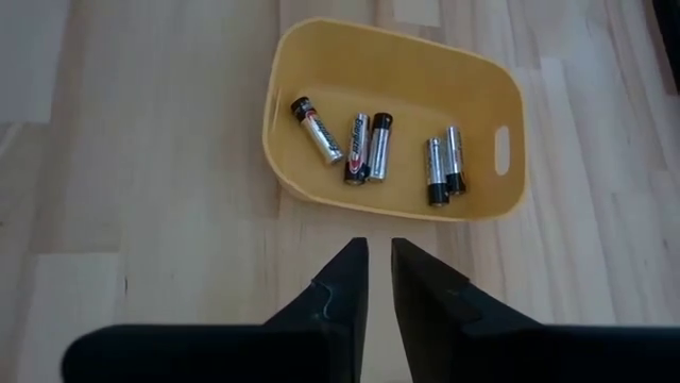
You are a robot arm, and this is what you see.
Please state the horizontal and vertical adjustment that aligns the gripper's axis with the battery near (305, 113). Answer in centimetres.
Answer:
left: 3.6 centimetres, then up: 2.5 centimetres
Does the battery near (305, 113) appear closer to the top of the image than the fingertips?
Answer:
yes
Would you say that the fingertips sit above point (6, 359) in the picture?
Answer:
yes
